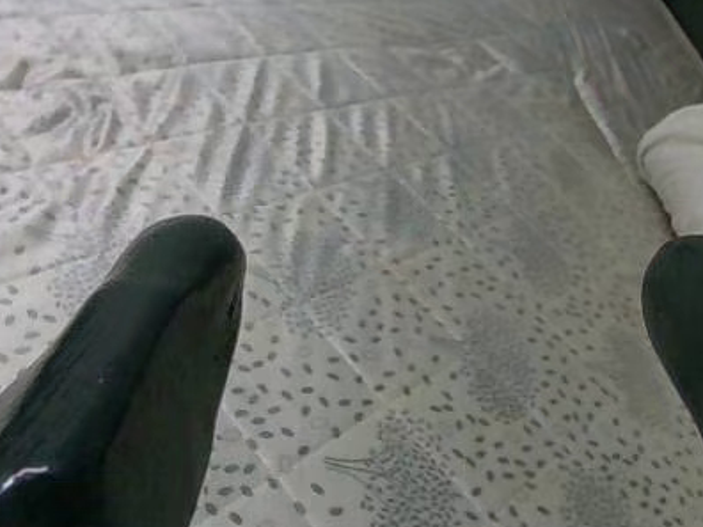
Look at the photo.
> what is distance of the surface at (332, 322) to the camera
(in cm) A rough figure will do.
55
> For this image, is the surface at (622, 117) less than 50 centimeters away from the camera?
No.
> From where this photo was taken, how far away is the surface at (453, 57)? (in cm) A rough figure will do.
94
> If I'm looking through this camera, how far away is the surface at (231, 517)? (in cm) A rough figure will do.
43
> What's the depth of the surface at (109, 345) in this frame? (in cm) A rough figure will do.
7
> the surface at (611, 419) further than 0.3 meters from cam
Yes.
